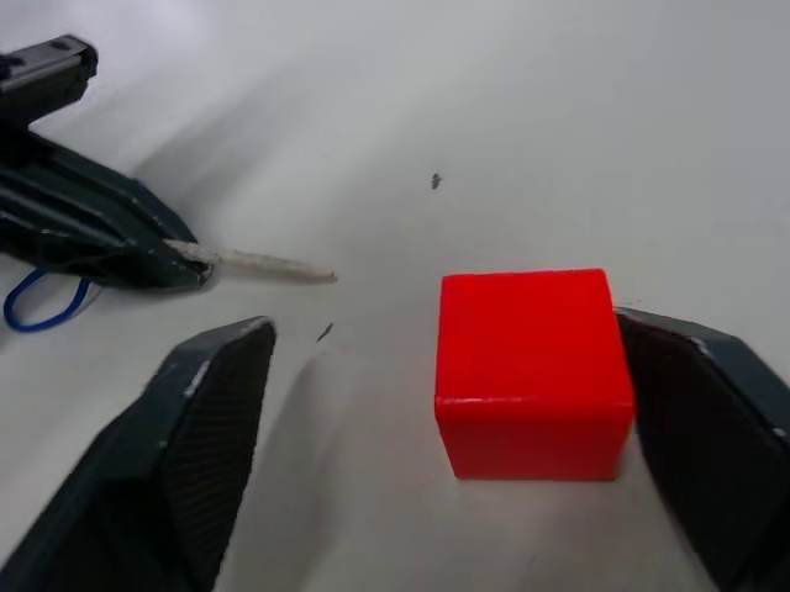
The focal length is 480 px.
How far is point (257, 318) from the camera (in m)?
0.098
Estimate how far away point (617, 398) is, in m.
0.070
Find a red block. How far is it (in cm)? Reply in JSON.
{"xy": [531, 371], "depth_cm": 7.7}
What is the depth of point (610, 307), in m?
0.080
